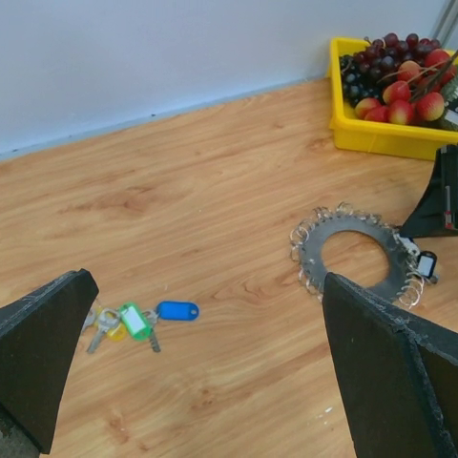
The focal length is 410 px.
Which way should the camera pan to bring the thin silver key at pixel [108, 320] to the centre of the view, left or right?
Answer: left
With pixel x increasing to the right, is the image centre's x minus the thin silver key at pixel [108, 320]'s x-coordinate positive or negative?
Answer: positive
